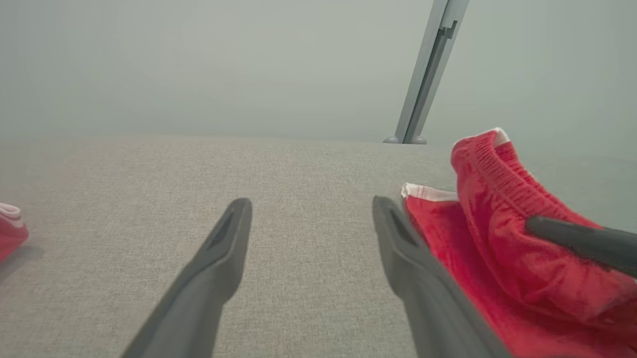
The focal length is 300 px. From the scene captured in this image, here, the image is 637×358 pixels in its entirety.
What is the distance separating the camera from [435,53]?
0.656m

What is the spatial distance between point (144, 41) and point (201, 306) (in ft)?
2.043

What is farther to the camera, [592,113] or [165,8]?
[592,113]

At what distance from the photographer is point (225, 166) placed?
1.081 feet

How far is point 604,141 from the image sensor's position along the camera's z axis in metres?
0.847

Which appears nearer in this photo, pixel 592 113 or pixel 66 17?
pixel 66 17

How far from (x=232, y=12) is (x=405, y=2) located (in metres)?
0.325

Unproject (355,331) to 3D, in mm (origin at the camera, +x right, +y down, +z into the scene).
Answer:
(23, 94, 184)

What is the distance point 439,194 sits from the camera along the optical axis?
0.966ft

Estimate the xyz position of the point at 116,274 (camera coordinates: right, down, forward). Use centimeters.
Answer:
(-13.6, 6.4, 20.0)

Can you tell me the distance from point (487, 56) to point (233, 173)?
63.6 centimetres

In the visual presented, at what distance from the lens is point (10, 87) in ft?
1.785

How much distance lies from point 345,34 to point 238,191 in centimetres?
44.4

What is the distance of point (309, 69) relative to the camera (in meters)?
0.623

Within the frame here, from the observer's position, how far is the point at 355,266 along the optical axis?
0.740 feet

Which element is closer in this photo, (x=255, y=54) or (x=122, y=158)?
(x=122, y=158)

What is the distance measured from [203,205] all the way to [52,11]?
514 millimetres

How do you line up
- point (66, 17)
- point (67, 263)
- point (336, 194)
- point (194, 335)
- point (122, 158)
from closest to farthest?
point (194, 335) → point (67, 263) → point (336, 194) → point (122, 158) → point (66, 17)

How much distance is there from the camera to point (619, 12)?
63.8cm

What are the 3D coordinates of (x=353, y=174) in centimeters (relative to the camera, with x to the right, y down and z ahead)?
(3.9, -0.5, 33.8)

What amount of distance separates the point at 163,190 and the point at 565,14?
837 mm

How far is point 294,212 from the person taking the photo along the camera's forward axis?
26.9cm

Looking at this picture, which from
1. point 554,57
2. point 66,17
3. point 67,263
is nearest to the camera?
point 67,263
